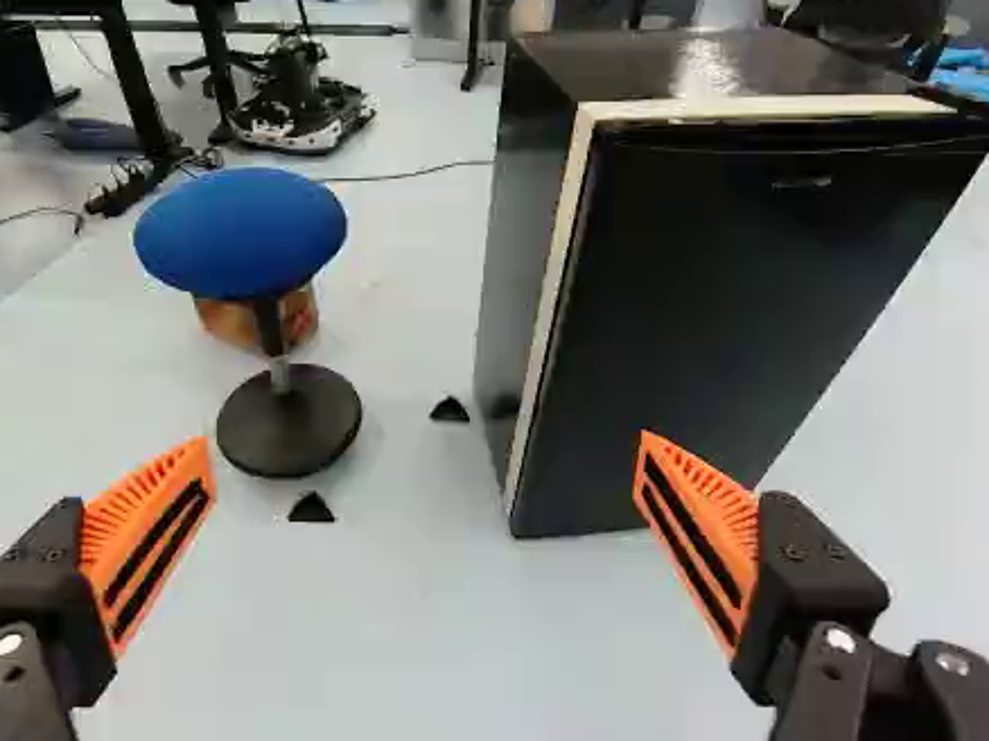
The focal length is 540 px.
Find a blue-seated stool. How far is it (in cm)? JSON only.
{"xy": [240, 236], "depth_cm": 83.8}
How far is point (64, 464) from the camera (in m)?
1.156
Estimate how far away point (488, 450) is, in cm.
119.2
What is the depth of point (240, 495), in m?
1.100
